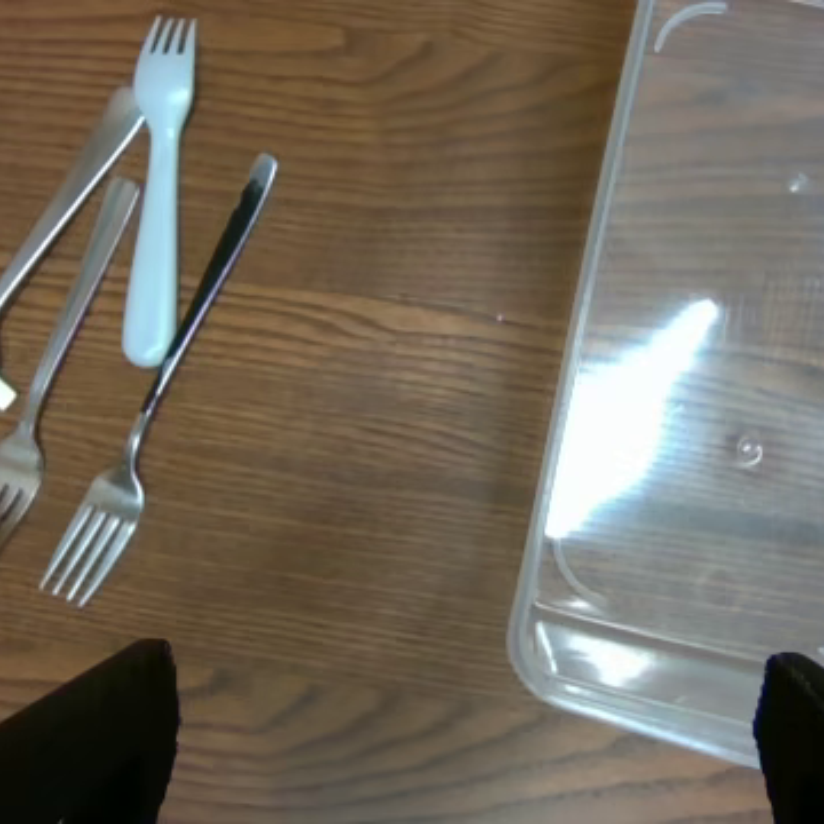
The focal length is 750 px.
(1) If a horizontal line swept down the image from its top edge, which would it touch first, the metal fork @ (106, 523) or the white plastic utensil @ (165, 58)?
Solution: The white plastic utensil.
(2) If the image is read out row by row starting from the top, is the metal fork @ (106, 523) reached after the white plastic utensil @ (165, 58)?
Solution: Yes.
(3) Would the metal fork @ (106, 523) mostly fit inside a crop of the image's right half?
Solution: No.
